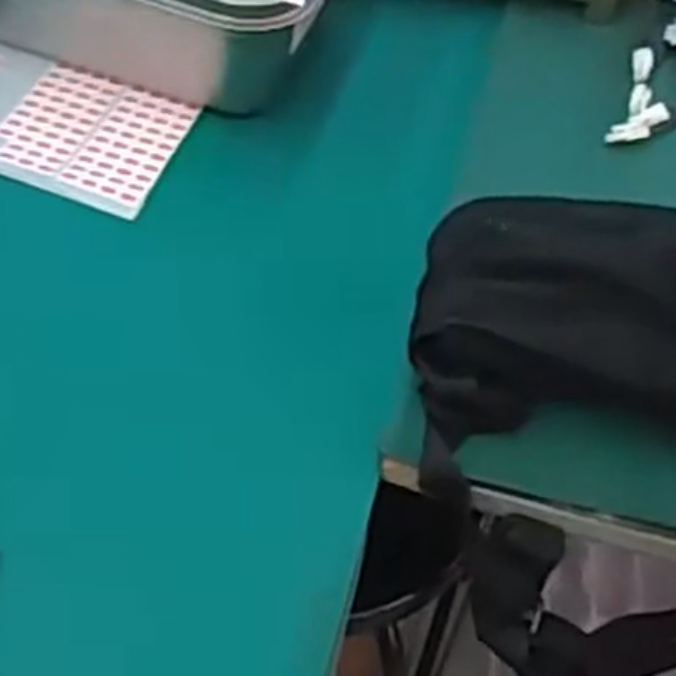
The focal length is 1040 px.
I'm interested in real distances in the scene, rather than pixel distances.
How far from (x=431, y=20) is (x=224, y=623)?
430 millimetres

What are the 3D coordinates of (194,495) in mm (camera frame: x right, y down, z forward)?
(-67, 74, 485)

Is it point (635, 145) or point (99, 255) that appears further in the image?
point (635, 145)

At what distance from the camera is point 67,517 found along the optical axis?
46.9 centimetres

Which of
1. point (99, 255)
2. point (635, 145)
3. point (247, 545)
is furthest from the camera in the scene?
point (635, 145)

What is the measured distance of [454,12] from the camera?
0.709m

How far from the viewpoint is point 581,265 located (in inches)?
19.23

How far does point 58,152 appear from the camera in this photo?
2.030 ft

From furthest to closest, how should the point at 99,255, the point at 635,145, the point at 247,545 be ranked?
the point at 635,145 > the point at 99,255 > the point at 247,545

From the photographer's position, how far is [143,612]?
454 millimetres

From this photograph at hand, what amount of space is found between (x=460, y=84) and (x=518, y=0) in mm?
109

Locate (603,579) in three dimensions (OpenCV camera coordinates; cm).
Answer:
(24.3, 22.2, 93.8)

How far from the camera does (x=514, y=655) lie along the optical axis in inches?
19.64

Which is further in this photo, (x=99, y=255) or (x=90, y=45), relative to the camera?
(x=90, y=45)

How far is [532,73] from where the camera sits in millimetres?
680

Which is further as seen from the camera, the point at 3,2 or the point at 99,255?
the point at 3,2

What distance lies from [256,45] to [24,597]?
0.344m

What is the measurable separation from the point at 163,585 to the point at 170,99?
0.327 metres

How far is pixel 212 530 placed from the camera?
47.5 centimetres

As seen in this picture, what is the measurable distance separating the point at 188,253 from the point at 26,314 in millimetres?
93

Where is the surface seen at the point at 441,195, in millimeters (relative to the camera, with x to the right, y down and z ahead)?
(58, -79, 592)

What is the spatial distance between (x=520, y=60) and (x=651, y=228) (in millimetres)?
222

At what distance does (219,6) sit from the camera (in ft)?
1.945
